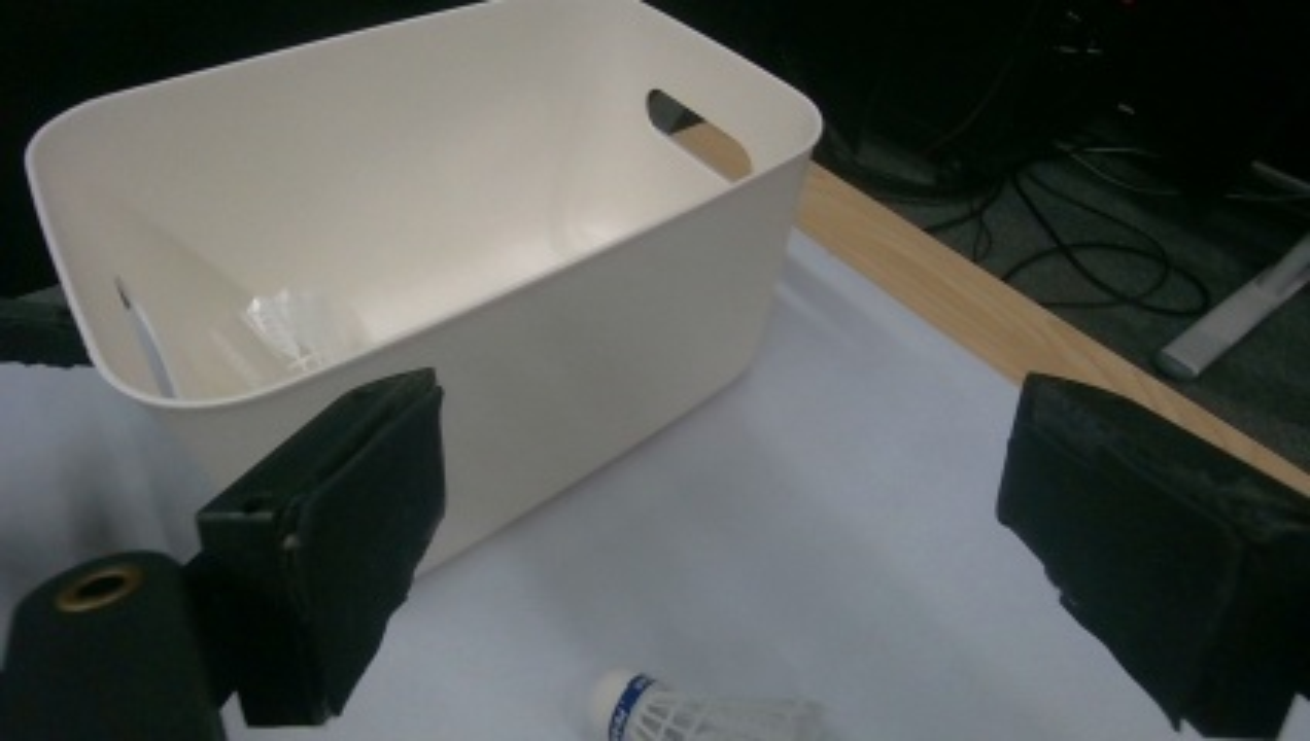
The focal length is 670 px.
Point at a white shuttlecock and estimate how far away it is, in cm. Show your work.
Pixel: (644, 711)
Opposite edges: (594, 705), (820, 705)
Span in pixels = 820 - 594 = 226 px
Real span ~ 7.8 cm
Depth = focal length * real span / span in pixels = 670 * 7.8 / 226 = 23.1 cm
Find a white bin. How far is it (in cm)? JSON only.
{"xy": [415, 171], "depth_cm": 35.2}
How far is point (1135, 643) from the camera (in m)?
0.068
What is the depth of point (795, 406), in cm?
35.6
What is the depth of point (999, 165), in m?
1.557
